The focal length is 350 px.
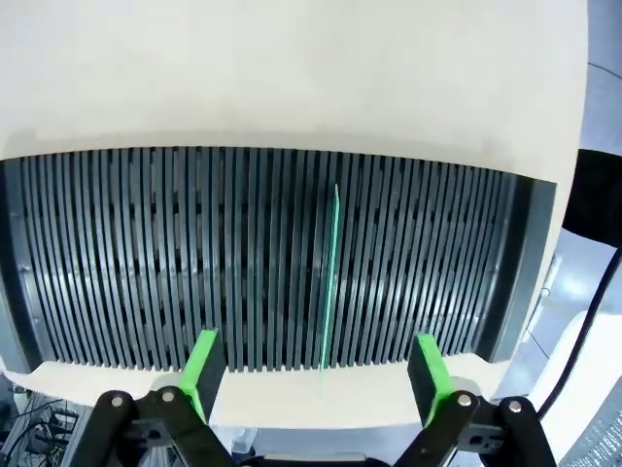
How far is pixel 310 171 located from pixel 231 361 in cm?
16.2

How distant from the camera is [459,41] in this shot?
0.24 m

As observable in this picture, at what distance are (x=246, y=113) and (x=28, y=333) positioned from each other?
0.26m

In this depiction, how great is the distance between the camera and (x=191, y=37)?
0.21m

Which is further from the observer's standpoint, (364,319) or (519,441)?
(364,319)

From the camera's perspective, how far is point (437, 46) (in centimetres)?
23.8

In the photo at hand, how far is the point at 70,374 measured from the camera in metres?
0.27

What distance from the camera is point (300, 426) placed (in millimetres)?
332

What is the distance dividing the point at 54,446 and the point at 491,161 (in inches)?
67.47

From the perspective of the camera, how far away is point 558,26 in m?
0.25

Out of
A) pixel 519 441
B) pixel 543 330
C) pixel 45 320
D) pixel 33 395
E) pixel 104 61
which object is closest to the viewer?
pixel 519 441

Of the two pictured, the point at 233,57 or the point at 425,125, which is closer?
the point at 233,57

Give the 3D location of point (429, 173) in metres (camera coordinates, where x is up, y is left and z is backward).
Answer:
(0.052, -0.089, -0.250)

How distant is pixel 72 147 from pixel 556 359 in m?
0.64

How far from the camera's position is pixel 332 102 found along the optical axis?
241 millimetres

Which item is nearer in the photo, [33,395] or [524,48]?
[524,48]

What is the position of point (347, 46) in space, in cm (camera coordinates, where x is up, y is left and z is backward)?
(14.5, -2.7, -22.8)

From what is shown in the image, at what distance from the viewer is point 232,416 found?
311mm

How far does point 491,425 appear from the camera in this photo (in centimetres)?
8.4

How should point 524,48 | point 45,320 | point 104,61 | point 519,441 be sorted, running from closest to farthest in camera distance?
point 519,441
point 104,61
point 45,320
point 524,48

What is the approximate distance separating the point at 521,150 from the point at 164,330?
353 mm

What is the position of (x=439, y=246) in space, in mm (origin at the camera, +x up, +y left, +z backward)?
(-3, -105, -270)

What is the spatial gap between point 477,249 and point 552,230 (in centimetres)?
12.7
